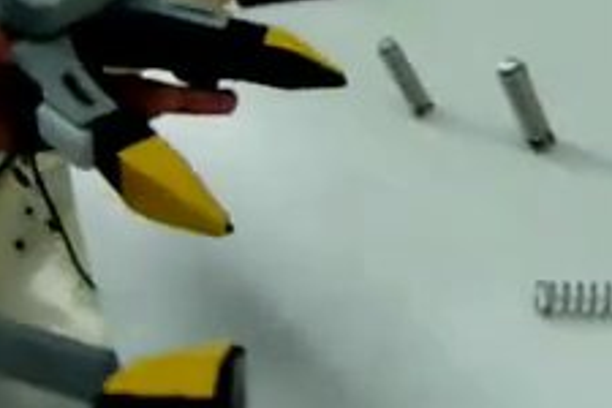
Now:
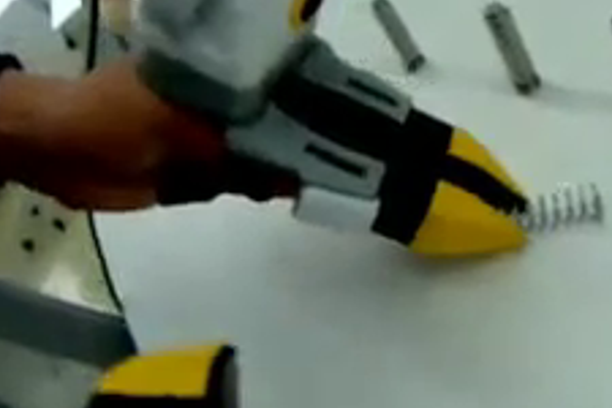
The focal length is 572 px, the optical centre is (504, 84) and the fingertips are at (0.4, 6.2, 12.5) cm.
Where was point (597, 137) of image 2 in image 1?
[611, 202]
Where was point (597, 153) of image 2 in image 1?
out of view
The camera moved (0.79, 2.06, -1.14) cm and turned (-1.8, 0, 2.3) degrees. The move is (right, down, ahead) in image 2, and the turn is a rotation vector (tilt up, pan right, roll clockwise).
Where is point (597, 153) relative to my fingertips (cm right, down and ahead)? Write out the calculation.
In image 1: out of view, so can't triangulate
Estimated depth ~ 27.5 cm
Right of the camera = (x - centre x) * depth / focal length = (597 - 504) * 27.5 / 572 = 4.5 cm
Down from the camera = (y - centre y) * depth / focal length = (153 - 84) * 27.5 / 572 = 3.3 cm
From the fingertips = (right, down, depth) - fingertips = (4.5, 3.3, 27.5) - (0.4, 6.2, 12.5) = (4.1, -2.9, 15.0) cm
Between the fingers? no
